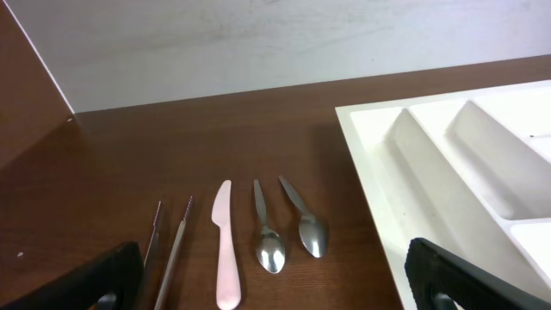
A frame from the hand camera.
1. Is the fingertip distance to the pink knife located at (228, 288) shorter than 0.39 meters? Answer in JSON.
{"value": true}
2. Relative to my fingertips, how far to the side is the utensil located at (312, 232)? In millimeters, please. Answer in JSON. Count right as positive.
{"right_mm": 37}
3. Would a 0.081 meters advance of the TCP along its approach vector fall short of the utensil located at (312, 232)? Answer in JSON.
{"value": true}
